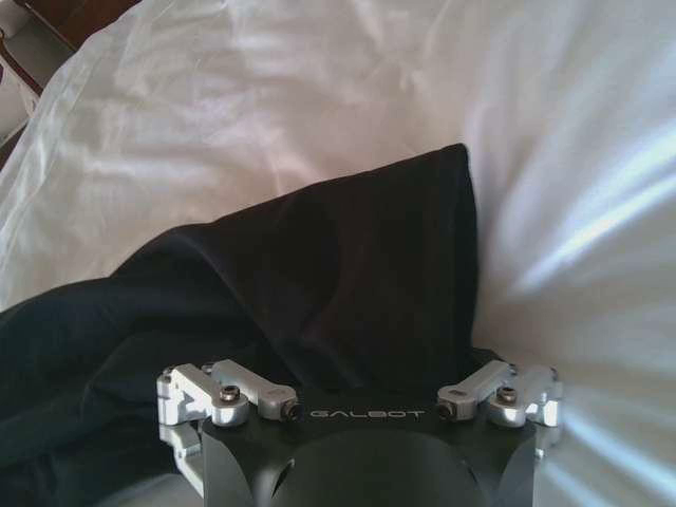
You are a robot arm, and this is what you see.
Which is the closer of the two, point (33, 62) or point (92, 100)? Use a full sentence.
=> The nearer to the camera, of point (33, 62) and point (92, 100), is point (92, 100).
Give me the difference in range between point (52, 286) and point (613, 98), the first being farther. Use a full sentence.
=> The additional distance from the camera to point (52, 286), beyond point (613, 98), is 26 cm.
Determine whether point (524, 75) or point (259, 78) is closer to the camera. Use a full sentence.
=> Weighing point (524, 75) against point (259, 78) for camera distance, the nearer is point (524, 75).
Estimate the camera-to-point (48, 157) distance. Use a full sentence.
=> Point (48, 157) sits 71 cm from the camera.
